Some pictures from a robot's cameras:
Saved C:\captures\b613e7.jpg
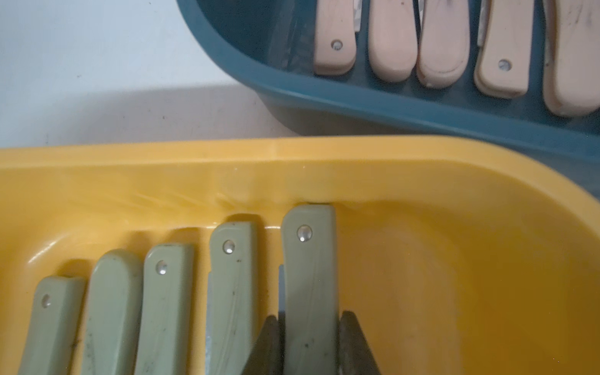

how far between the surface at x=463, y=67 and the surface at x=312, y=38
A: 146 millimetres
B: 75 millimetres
B: 75 millimetres
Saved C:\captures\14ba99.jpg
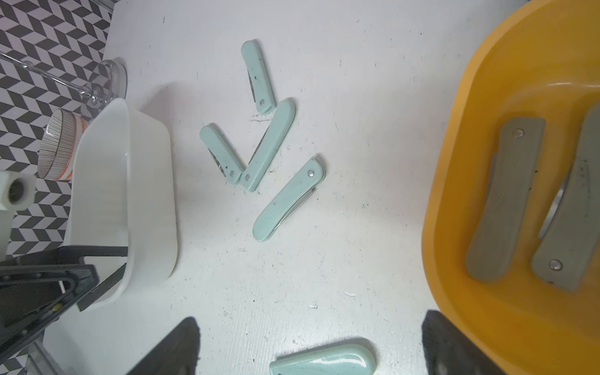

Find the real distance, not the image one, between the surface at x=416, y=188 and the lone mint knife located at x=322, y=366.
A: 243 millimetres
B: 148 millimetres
B: 148 millimetres
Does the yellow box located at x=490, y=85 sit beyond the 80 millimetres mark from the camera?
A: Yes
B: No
A: Yes
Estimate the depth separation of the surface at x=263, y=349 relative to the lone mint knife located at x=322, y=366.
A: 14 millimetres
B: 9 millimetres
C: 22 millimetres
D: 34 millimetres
D: 34 millimetres
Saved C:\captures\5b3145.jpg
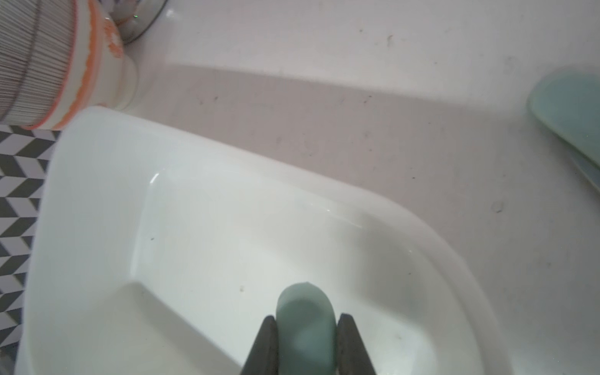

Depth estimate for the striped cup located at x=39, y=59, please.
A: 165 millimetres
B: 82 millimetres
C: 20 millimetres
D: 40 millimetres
A: 165 millimetres
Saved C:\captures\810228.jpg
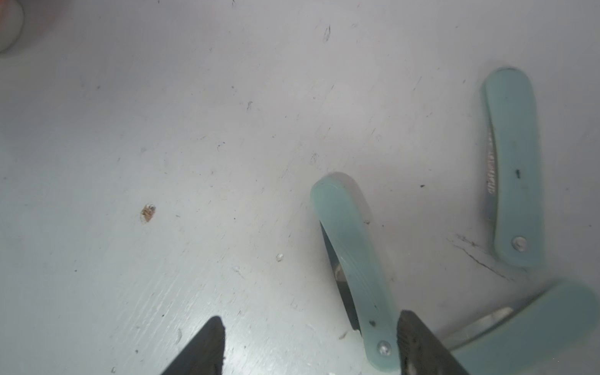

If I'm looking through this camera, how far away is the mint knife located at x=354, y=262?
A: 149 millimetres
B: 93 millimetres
A: 149 millimetres
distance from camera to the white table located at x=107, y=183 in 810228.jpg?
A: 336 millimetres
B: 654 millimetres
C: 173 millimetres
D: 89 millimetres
C: 173 millimetres
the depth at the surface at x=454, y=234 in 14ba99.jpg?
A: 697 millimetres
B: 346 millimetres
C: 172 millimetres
C: 172 millimetres
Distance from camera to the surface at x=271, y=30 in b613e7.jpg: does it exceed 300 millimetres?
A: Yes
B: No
B: No
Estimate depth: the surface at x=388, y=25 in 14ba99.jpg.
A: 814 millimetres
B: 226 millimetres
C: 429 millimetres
B: 226 millimetres
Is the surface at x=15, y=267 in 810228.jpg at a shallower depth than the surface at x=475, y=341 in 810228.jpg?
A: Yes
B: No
B: No
